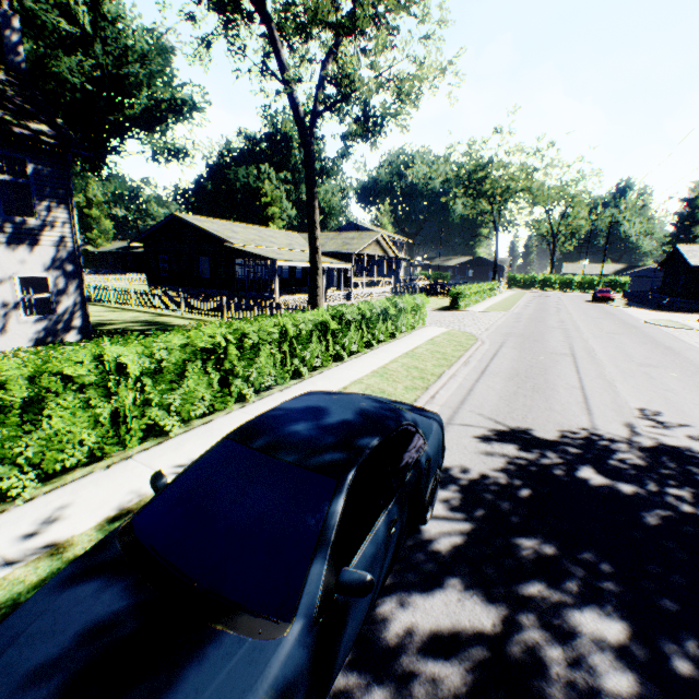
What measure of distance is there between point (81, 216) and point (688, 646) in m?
91.8

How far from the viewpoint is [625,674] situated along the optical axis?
2838 mm

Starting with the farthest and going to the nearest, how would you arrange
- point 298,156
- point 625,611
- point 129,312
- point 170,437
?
1. point 298,156
2. point 129,312
3. point 170,437
4. point 625,611

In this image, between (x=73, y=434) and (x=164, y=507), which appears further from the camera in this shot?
(x=73, y=434)

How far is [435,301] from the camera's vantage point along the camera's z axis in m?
35.6

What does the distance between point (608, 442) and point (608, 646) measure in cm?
470

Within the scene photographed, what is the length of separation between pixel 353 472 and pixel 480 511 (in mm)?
2810

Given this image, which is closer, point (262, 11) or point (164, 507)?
point (164, 507)

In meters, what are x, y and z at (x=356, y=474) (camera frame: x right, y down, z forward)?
(0.06, 1.03, 2.87)

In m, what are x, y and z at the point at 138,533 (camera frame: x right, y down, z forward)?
(-1.60, 1.39, 2.65)

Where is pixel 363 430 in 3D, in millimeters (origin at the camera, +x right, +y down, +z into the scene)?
(132, 788, 3387)

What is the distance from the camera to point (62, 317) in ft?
43.1

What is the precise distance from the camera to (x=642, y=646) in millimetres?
3061

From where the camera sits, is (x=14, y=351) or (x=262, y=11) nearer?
(x=14, y=351)

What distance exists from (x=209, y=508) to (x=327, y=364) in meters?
8.07

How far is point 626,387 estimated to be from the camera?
1023cm

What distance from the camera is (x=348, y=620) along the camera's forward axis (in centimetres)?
240

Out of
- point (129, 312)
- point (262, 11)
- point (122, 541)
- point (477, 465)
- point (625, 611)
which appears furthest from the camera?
point (129, 312)

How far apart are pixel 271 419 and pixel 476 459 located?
13.4 ft

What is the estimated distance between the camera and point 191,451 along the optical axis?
18.9 ft

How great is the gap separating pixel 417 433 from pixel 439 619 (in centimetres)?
174

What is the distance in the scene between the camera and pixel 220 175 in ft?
202

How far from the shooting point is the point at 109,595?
86.8 inches
